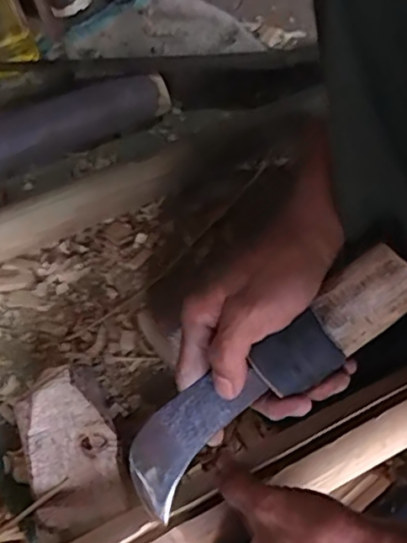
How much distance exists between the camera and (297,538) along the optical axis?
1.194ft

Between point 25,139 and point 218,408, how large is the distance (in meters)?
0.387

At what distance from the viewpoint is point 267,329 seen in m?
0.373

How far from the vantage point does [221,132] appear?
0.640m

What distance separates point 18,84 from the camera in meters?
0.731

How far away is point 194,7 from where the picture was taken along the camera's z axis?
759mm

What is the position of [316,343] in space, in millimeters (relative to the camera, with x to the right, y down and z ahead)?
(70, 45, 376)

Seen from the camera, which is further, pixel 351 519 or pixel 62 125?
pixel 62 125

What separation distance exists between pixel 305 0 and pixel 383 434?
0.577m

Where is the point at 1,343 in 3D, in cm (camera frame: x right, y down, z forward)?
(-19.7, 7.0, 58.6)

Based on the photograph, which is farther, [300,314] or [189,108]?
[189,108]

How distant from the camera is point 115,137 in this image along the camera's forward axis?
2.294 ft

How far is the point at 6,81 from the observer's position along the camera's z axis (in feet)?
2.406

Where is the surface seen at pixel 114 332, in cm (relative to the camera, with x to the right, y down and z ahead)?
(-8.6, 5.9, 58.6)

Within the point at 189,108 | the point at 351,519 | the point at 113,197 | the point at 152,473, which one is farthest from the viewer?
the point at 189,108

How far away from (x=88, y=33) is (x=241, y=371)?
56.4 centimetres

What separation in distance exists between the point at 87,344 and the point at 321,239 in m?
0.288

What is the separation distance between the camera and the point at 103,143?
0.694 meters

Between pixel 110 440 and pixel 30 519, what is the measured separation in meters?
0.088

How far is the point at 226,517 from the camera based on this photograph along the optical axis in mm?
431

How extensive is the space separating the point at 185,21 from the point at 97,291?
0.380 m

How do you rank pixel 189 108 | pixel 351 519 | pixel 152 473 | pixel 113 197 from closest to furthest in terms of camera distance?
1. pixel 351 519
2. pixel 152 473
3. pixel 113 197
4. pixel 189 108

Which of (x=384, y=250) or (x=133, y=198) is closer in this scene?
(x=384, y=250)
